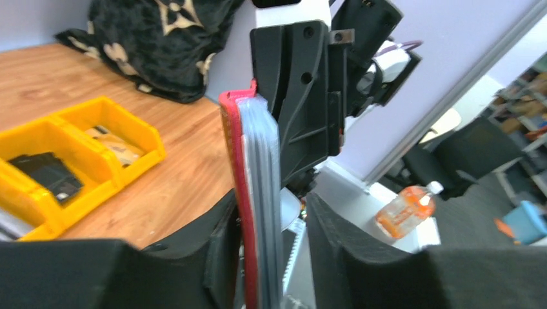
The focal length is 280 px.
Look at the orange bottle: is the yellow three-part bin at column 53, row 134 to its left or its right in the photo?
left
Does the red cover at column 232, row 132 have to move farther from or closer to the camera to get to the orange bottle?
farther
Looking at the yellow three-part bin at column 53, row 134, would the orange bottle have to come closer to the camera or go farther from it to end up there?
closer
